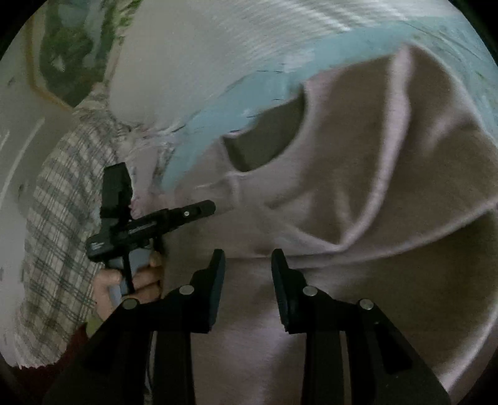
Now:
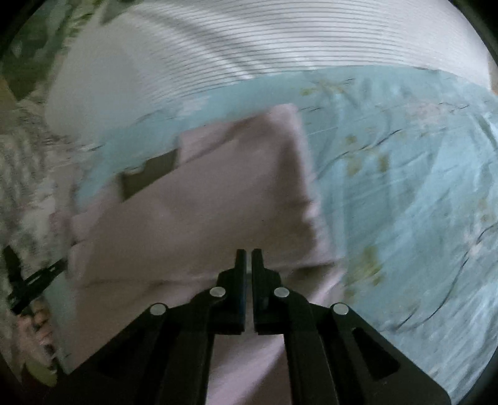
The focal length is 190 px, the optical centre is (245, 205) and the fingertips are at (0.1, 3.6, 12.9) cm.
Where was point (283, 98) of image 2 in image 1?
[400, 41]
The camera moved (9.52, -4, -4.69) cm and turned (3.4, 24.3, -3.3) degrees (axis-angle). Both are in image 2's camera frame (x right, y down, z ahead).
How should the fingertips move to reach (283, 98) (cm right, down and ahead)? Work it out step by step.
Match in image 1: (400, 41)
Lens distortion: too large to triangulate
Depth by eye ≈ 24.8 cm
Right of the camera ≈ 5.7 cm
Down from the camera ≈ -16.0 cm
Offset = (right, down, depth) - fingertips = (5.7, -16.0, 24.8) - (0.1, 3.6, 12.9) = (5.6, -19.6, 11.9) cm
Between the fingers? no
